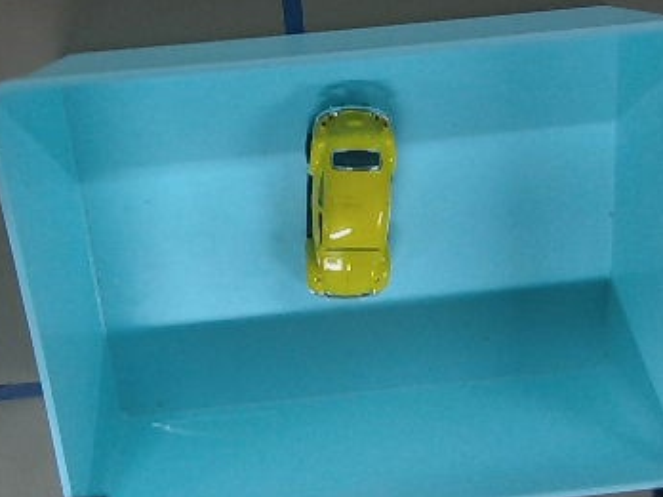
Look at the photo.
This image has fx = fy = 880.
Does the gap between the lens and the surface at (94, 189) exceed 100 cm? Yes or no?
no
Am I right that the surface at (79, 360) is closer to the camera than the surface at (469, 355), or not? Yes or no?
yes
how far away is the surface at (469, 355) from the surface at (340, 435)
9.4 cm
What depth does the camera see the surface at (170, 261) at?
50.5 cm
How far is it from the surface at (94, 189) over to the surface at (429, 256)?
19.4 cm
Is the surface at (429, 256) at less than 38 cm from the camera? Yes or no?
no
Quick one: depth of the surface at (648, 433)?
48.9 cm
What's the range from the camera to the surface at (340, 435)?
51.5 cm
